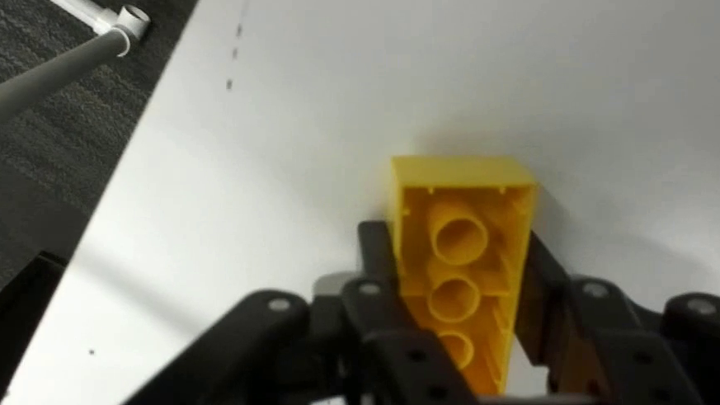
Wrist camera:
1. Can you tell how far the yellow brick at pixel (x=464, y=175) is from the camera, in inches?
5.6
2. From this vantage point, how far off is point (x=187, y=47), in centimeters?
14.7
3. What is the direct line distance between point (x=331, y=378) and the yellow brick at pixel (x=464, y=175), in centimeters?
5.7
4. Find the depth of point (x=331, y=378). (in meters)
0.119
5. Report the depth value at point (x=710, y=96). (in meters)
0.154
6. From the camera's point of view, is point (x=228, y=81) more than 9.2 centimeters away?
yes
